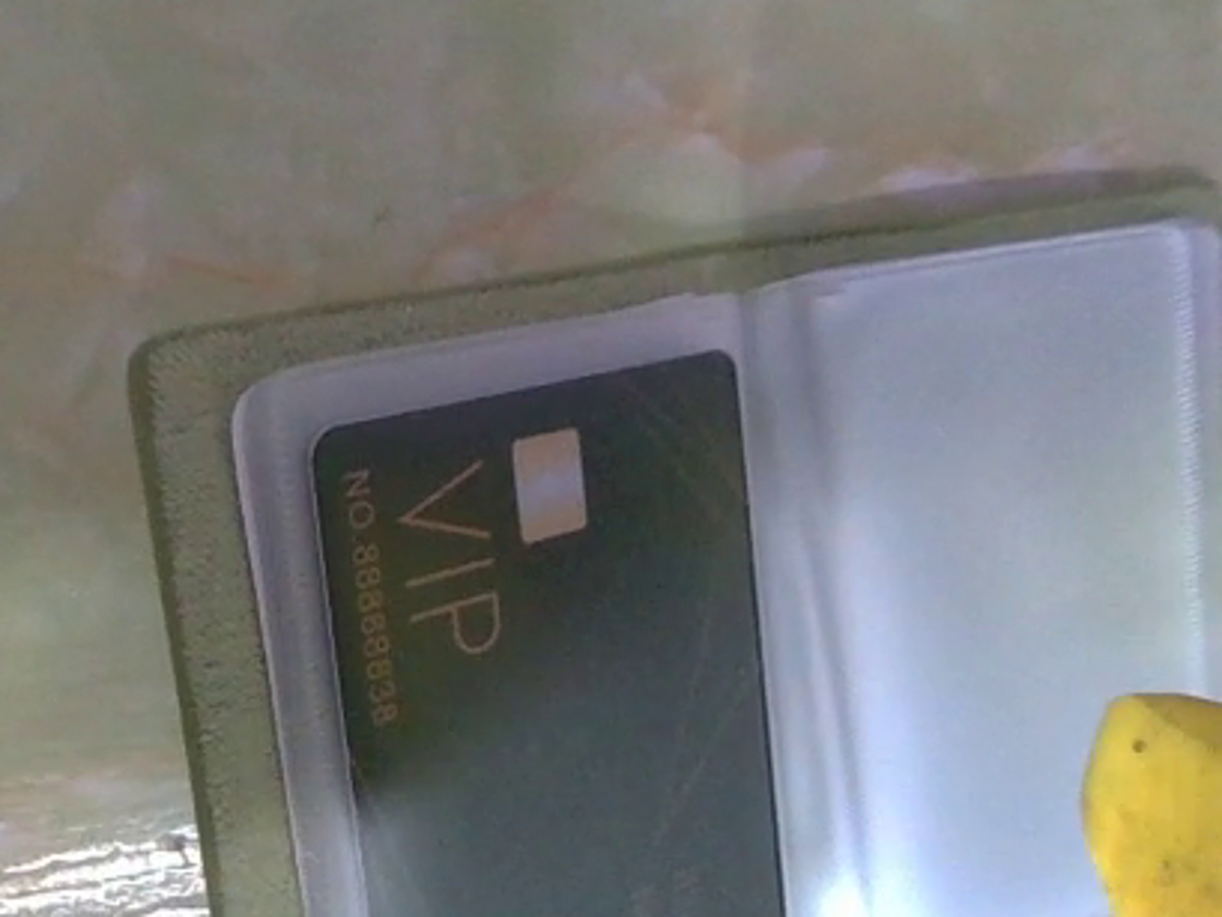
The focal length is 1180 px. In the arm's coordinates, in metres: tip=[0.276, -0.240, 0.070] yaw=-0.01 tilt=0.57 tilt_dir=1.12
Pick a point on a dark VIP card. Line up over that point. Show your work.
Dark VIP card: pixel (536, 551)
Where the gripper would land: (423, 587)
Gap right in the image ~ 0.012 m
Gap up in the image ~ 0.004 m
Image right, in the arm's axes = (cos(yaw), sin(yaw)) = (cos(-0.01), sin(-0.01)) = (1.000, -0.010)
Image up, in the arm's axes = (-sin(yaw), cos(yaw)) = (0.010, 1.000)
Move = gap right * image right + gap up * image up = 0.012 * (1.000, -0.010) + 0.004 * (0.010, 1.000) = (0.012, 0.004) m
Target = tip + move = (0.276, -0.240) + (0.012, 0.004) = (0.288, -0.236) m
Length of the move = sqrt(0.012**2 + 0.004**2) = 0.013 m
Lined up already (within 0.02 m)? 0.013 < 0.02, so yes
